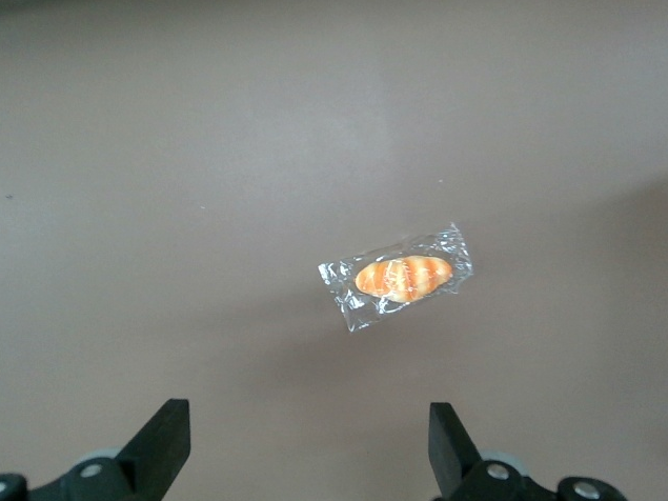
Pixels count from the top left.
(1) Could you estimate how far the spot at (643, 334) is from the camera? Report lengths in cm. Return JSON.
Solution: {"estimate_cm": 61}
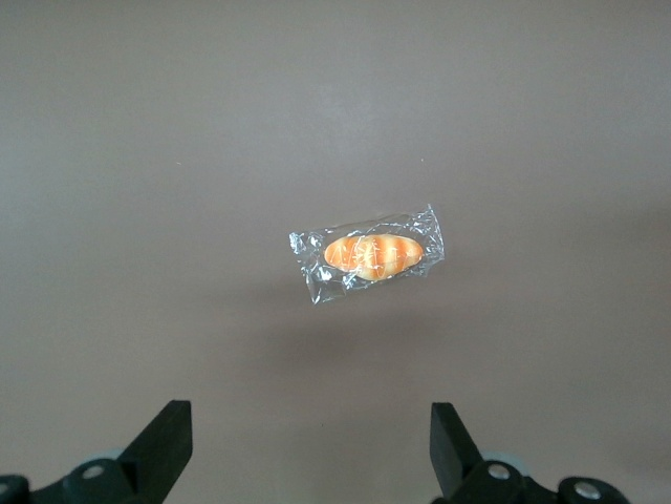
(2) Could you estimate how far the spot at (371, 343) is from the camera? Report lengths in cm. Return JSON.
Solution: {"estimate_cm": 61}
